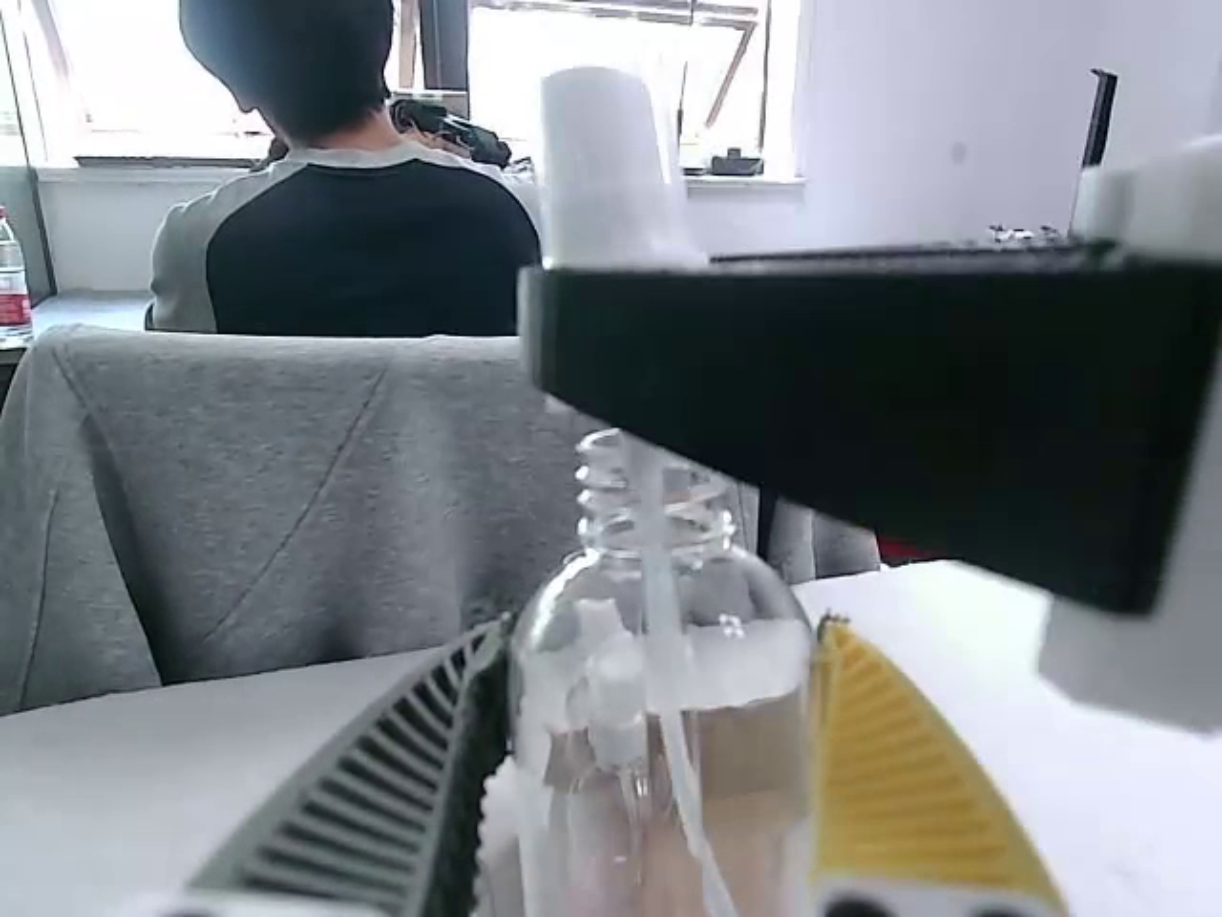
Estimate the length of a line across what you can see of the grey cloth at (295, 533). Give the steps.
Actual size ≈ 19.3 cm
Endpoints: (295, 339), (295, 665)
Apparent size = 665 - 339 = 326 px
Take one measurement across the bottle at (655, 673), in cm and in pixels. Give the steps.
Actual size ≈ 4.0 cm
Endpoints: (512, 673), (810, 673)
Apparent size = 810 - 512 = 298 px
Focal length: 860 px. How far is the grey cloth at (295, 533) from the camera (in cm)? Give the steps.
Depth = focal length · actual size / apparent size = 860 · 19.3 / 326 = 50.9 cm
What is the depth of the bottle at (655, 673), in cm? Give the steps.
Depth = focal length · actual size / apparent size = 860 · 4.0 / 298 = 11.5 cm
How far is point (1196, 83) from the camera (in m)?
2.394
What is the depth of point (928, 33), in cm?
227.0
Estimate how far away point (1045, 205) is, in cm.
241.4
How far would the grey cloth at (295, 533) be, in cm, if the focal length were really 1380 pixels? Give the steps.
Depth = focal length · actual size / apparent size = 1380 · 19.3 / 326 = 81.7 cm
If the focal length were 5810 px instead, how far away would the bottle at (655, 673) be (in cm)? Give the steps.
Depth = focal length · actual size / apparent size = 5810 · 4.0 / 298 = 78.0 cm
